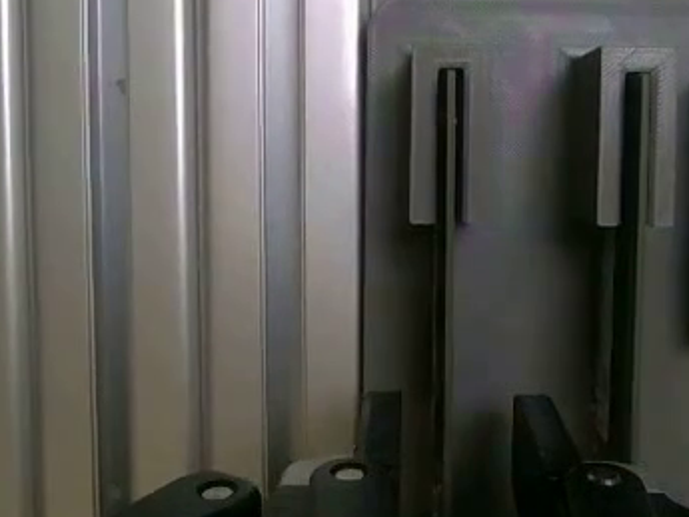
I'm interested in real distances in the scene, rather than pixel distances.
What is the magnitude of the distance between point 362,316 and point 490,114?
55mm

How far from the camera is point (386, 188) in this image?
0.588 feet

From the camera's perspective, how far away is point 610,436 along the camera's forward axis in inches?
6.70

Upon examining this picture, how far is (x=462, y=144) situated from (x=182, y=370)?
8.7 centimetres

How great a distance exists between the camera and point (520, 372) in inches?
7.02

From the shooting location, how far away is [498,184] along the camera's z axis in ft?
0.568

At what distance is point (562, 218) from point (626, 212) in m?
0.022

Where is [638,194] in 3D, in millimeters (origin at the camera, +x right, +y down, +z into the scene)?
(57, -12, 148)

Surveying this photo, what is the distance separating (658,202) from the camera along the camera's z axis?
150 millimetres

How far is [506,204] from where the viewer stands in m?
0.174

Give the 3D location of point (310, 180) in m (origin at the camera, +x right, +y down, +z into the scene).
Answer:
(-0.008, -0.018, 0.183)

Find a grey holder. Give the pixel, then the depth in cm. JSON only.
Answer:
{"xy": [552, 312], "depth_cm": 17.6}

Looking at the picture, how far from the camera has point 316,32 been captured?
0.179 metres

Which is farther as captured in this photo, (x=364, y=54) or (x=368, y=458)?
(x=364, y=54)

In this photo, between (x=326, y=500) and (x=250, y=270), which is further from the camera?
(x=250, y=270)

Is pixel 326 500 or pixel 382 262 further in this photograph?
pixel 382 262

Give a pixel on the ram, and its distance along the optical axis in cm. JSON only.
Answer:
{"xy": [444, 290], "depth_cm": 16.3}

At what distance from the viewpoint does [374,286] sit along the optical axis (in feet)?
0.598
